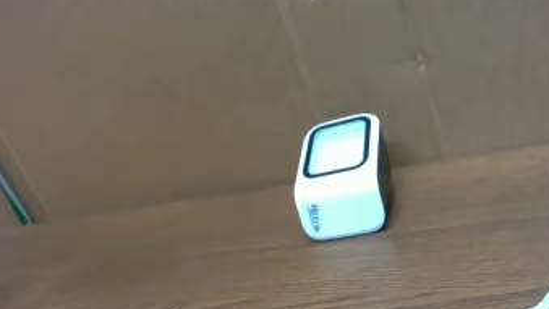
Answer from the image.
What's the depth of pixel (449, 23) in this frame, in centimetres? 57.2
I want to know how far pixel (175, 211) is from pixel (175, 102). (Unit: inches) 6.4
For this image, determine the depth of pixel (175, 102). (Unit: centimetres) 78.0
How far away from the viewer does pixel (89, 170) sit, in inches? 36.4
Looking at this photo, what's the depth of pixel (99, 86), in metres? 0.833
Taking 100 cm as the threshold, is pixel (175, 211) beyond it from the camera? No.
